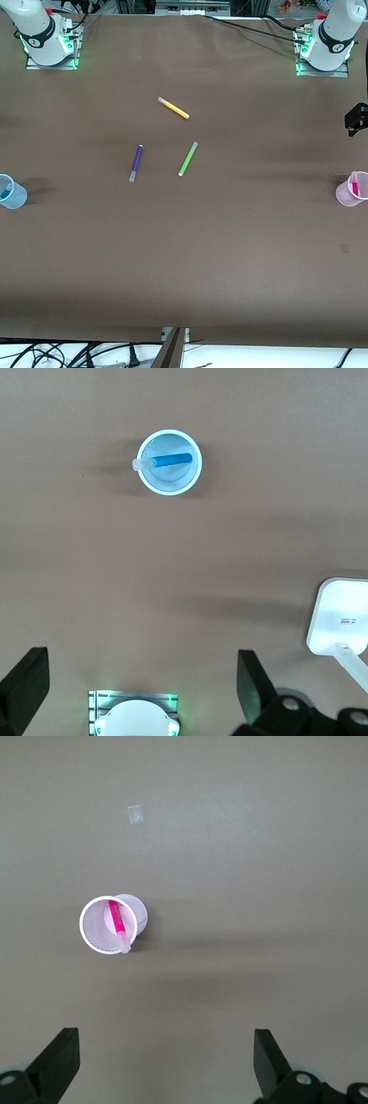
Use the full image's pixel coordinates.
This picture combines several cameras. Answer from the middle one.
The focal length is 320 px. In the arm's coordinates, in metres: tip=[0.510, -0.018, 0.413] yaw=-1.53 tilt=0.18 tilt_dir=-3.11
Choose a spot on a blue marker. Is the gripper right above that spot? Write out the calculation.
Blue marker: at (170, 460)
Spot straight below the gripper: (158, 504)
Offset right in the image ≈ 0.019 m
Offset up in the image ≈ 0.077 m
Image right, in the arm's axes = (cos(yaw), sin(yaw)) = (cos(-1.53), sin(-1.53)) = (0.041, -0.999)
Image up, in the arm's axes = (-sin(yaw), cos(yaw)) = (0.999, 0.041)
Move = offset right · image right + offset up · image up = 0.019 · (0.041, -0.999) + 0.077 · (0.999, 0.041) = (0.078, -0.016) m
Target = tip + move = (0.510, -0.018) + (0.078, -0.016) = (0.588, -0.034) m
Length of the move = √(0.078² + (-0.016)²) = 0.080 m
Lined up (within 0.02 m)? 0.080 ≥ 0.02, so no
